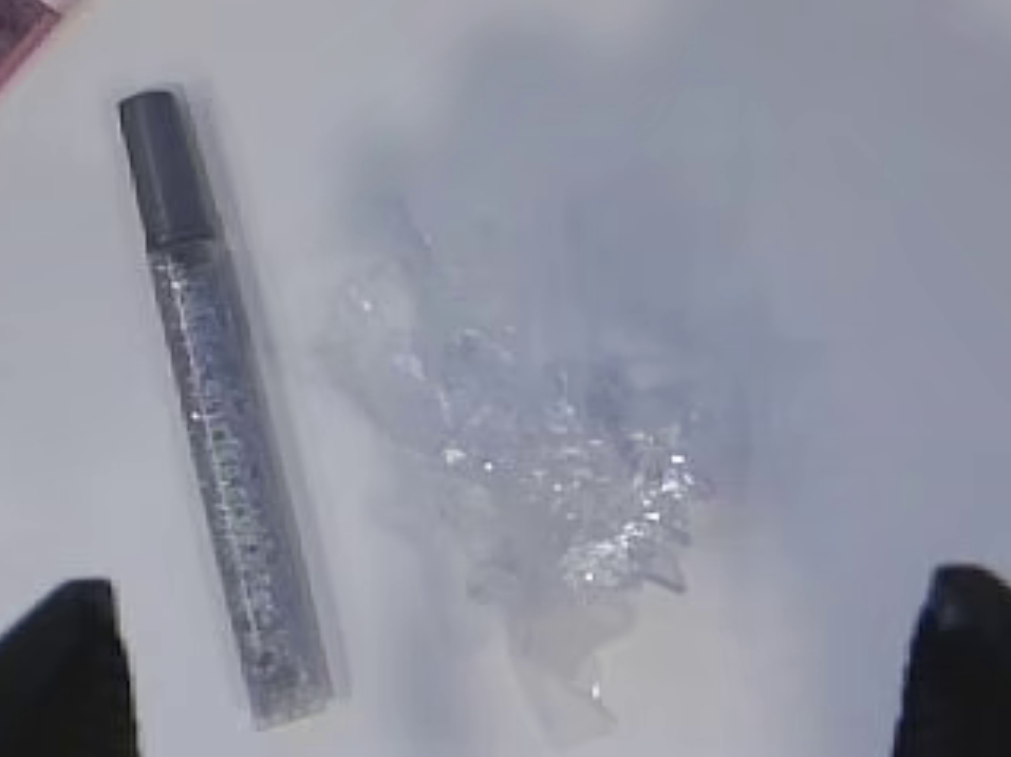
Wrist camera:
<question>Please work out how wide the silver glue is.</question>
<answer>1.7 centimeters</answer>
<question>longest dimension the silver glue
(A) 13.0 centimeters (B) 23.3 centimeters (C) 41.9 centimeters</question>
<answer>A</answer>
